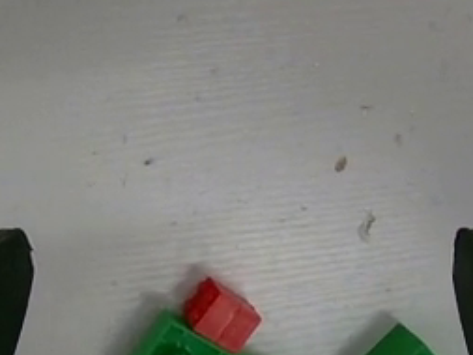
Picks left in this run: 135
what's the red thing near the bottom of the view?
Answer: a toy building brick
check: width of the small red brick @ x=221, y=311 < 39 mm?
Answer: yep
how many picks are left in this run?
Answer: 135 picks
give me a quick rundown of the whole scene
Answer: A pale, scuffed surface with small dark specks fills most of the view. A red toy brick and a green one sit together at the bottom left of centre, and another green piece is cut off at the bottom right. Dark gripper fingers show at the left and right edges.
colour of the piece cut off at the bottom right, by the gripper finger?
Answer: green
